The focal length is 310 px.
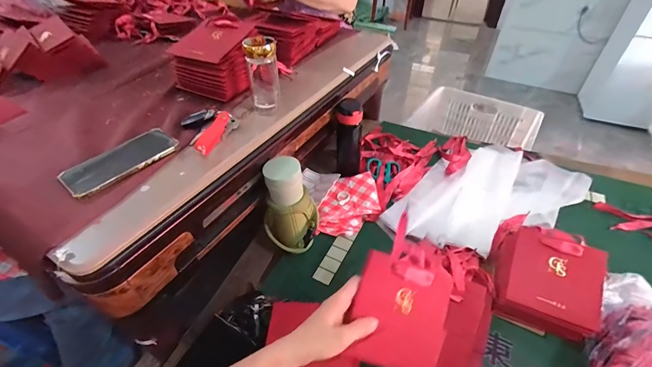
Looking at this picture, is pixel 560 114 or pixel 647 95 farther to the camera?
pixel 560 114

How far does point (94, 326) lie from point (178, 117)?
585 mm

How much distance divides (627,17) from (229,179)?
237.4cm

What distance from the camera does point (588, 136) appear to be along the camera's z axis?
6.081 feet

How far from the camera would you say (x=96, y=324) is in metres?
0.769

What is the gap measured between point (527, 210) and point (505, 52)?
1881 mm

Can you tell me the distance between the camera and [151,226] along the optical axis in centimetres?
42.7

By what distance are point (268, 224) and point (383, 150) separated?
43.2cm

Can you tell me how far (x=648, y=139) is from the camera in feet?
5.815

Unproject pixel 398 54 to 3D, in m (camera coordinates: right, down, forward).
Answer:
(0.578, -1.021, 2.496)

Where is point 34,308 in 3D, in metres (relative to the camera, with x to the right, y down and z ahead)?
(-0.637, 0.273, 0.689)

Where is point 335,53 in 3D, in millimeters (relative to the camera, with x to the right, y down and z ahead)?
(28, -378, 914)

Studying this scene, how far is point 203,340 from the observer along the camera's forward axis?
0.529m

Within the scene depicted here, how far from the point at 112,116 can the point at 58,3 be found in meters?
0.564

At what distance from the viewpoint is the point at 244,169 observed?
1.768ft

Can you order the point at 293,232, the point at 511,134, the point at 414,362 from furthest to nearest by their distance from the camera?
the point at 511,134 → the point at 293,232 → the point at 414,362

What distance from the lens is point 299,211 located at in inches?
23.84

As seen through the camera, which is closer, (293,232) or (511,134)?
(293,232)

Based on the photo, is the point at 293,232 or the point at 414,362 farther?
the point at 293,232

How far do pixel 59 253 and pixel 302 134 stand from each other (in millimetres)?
439

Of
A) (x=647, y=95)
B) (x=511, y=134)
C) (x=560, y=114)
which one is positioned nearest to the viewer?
(x=511, y=134)

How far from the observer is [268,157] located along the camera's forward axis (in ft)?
1.915

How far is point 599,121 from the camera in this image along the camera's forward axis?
6.372 ft
